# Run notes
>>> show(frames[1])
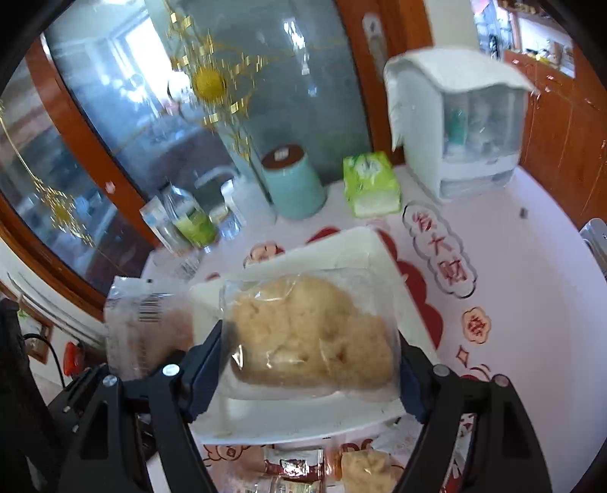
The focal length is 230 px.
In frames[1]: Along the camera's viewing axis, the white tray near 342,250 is 0.346 m out.
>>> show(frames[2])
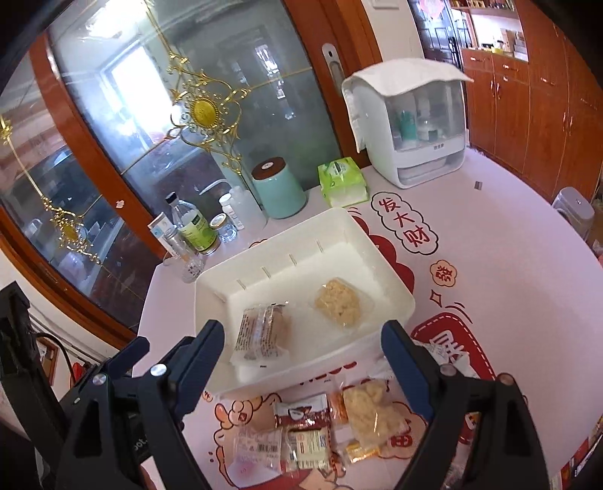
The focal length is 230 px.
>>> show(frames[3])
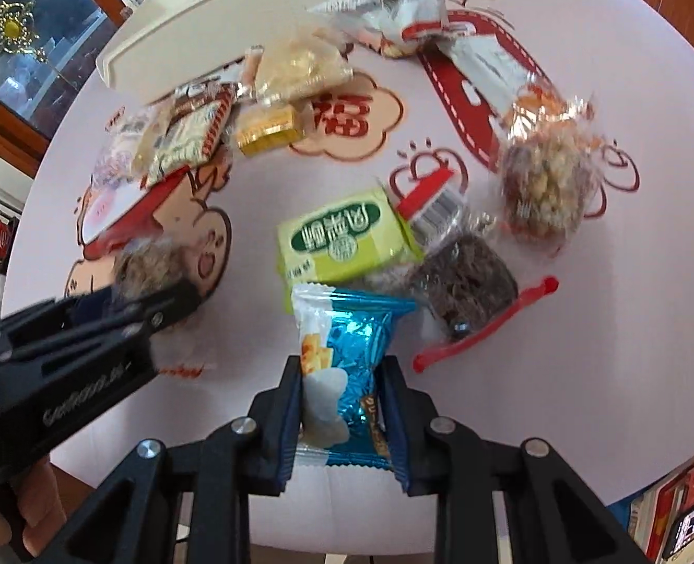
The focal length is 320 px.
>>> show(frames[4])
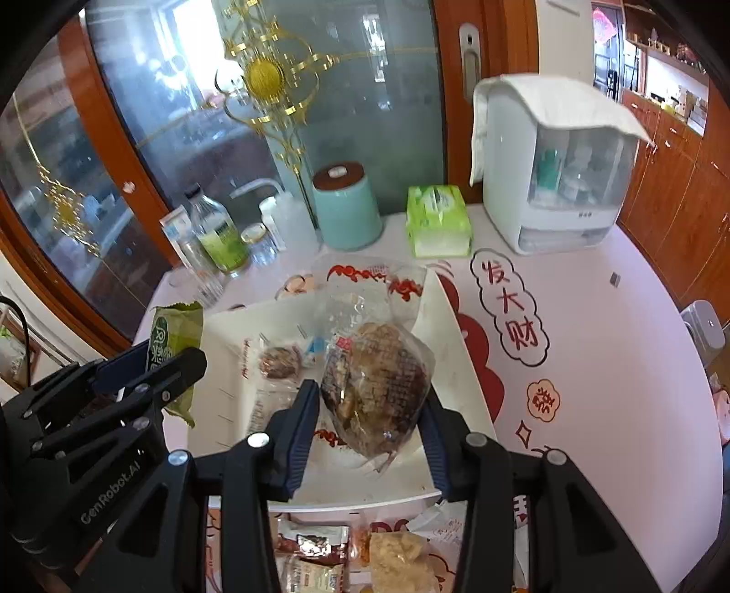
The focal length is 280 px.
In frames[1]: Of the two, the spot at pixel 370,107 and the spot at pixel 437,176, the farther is the spot at pixel 370,107.
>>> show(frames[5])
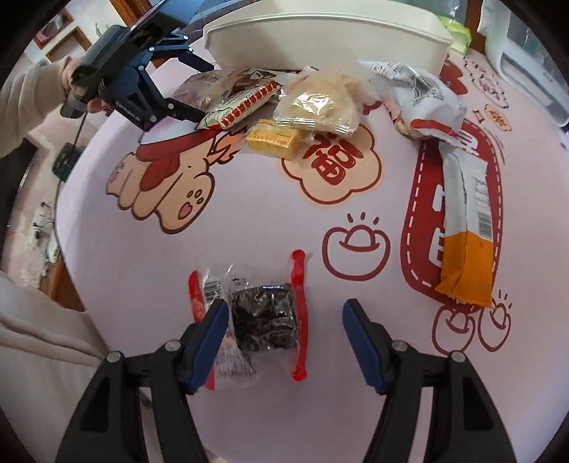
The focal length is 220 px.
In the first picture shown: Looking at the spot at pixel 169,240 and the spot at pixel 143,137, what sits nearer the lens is the spot at pixel 143,137.
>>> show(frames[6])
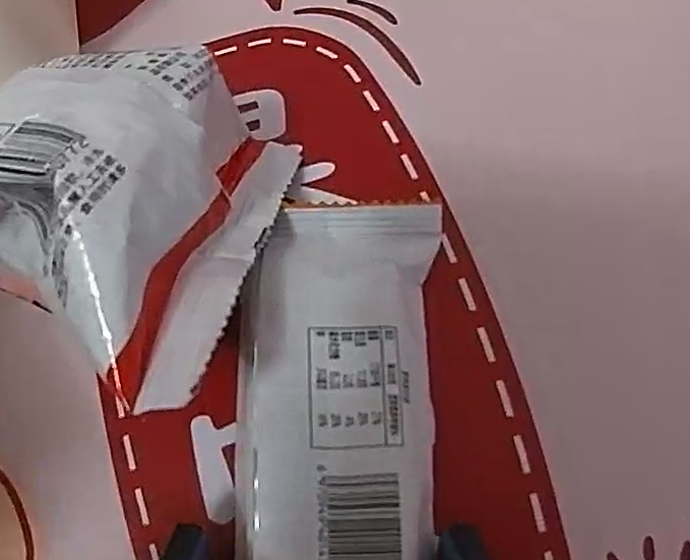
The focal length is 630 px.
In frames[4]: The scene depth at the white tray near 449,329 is 0.296 m.
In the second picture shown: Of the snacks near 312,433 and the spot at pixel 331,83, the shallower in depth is the snacks near 312,433.
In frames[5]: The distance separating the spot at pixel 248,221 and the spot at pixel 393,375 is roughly 0.134 m.
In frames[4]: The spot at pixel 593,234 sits 0.382 m from the camera.
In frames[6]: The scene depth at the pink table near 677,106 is 0.174 m.
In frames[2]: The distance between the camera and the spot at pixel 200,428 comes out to 0.303 m.
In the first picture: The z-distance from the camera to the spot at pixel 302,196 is 0.454 m.
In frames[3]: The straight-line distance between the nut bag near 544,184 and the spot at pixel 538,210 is 0.013 m.
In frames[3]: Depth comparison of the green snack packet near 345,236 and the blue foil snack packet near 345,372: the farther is the green snack packet.
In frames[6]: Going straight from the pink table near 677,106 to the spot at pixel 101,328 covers 0.178 m.
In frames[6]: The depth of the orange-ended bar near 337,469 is 0.119 m.
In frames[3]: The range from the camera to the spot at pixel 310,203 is 0.178 m.
